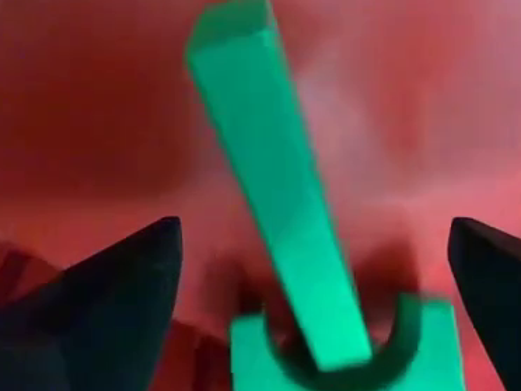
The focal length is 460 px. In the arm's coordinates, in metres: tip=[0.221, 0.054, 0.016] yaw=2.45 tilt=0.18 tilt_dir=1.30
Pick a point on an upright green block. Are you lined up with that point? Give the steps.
Upright green block: at (275, 202)
Going straight down, the gripper lands at: (317, 238)
Gap right in the image ≈ -0.010 m
Gap up in the image ≈ 0.017 m
Image right, in the arm's axes = (cos(yaw), sin(yaw)) = (cos(2.45), sin(2.45)) = (-0.770, 0.638)
Image up, in the arm's axes = (-sin(yaw), cos(yaw)) = (-0.638, -0.770)
Move = gap right × image right + gap up × image up = -0.010 × (-0.770, 0.638) + 0.017 × (-0.638, -0.770) = (-0.003, -0.019) m
Goal = tip + move = (0.221, 0.054) + (-0.003, -0.019) = (0.218, 0.035) m
Distance to move = √((-0.003)² + (-0.019)²) = 0.019 m
Lined up (within 0.02 m)? 0.019 < 0.02, so yes
